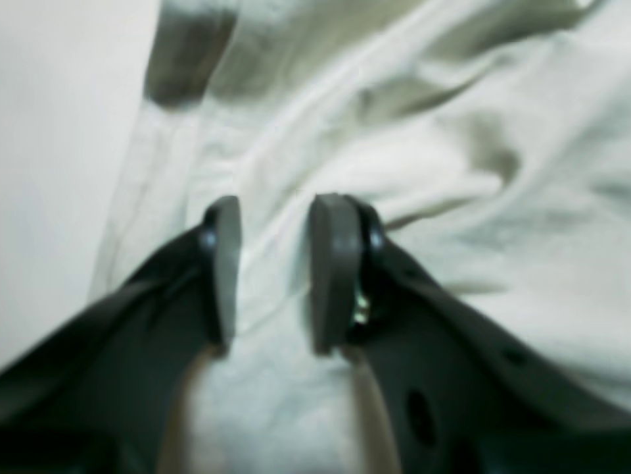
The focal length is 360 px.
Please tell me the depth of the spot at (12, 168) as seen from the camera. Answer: Looks like 11.7 centimeters.
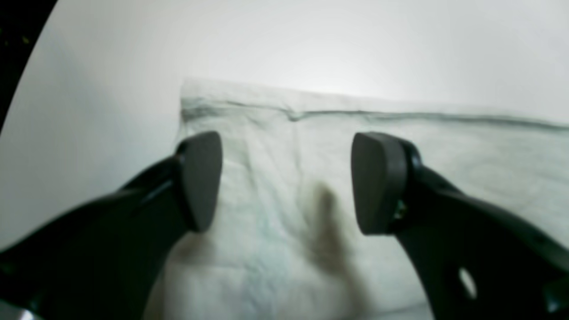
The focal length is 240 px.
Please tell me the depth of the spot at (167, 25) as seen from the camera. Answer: Looks like 19.1 centimeters.
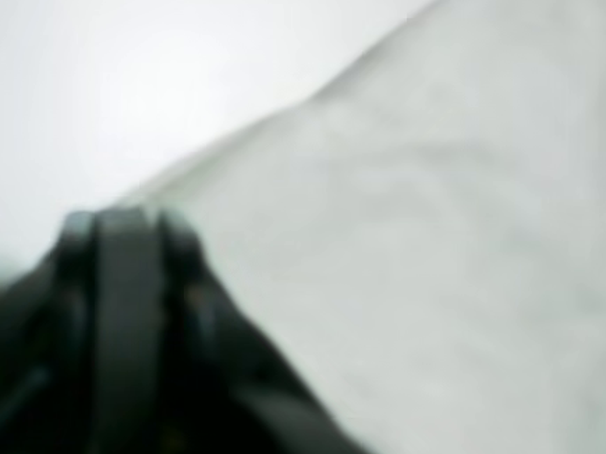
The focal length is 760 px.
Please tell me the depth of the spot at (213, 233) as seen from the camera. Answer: Looks like 14.8 centimeters.
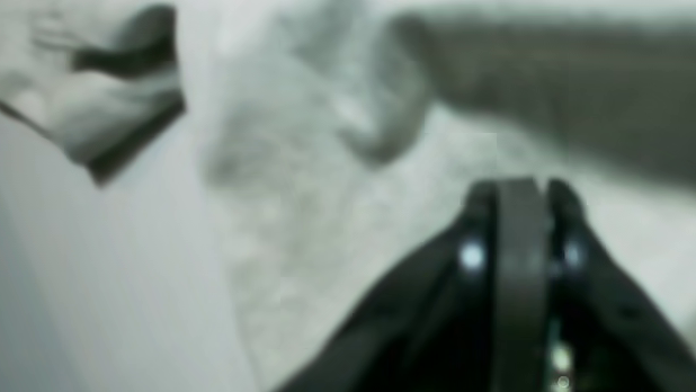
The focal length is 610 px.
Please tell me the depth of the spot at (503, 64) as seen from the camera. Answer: Looks like 14.2 centimeters.
